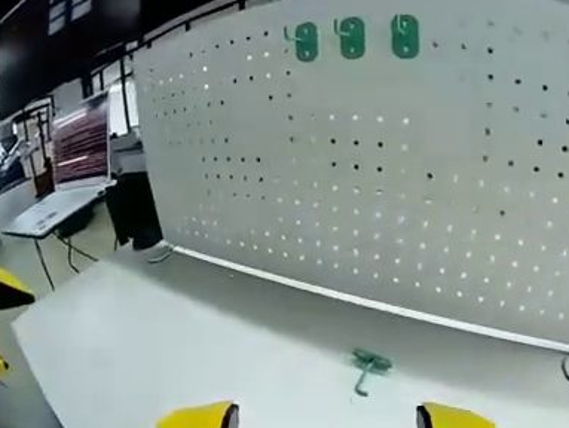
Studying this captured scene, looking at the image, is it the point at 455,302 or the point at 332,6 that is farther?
the point at 455,302

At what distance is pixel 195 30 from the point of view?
0.365m

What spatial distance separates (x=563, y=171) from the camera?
0.198 metres

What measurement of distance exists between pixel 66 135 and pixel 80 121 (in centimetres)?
9.8

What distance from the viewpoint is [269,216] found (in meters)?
0.413

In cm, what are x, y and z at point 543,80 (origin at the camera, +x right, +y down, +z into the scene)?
(21.1, -12.7, 18.4)

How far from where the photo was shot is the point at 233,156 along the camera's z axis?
0.408 meters

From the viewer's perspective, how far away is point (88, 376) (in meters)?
0.298

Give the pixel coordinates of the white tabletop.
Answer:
(275,385)

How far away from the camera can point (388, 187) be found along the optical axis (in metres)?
0.308

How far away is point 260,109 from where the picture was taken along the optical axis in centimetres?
35.7

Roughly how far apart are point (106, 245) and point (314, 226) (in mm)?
2558

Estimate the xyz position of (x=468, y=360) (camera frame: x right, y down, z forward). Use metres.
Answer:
(0.195, 0.152, 0.266)

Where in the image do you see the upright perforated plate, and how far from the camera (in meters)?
(422, 146), 0.272 meters

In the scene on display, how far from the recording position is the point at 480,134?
23.6cm

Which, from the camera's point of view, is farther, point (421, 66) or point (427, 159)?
point (427, 159)

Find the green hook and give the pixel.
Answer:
(367, 367)

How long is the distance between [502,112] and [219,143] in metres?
0.337

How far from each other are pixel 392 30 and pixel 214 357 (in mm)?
384

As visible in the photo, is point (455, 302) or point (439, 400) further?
point (455, 302)
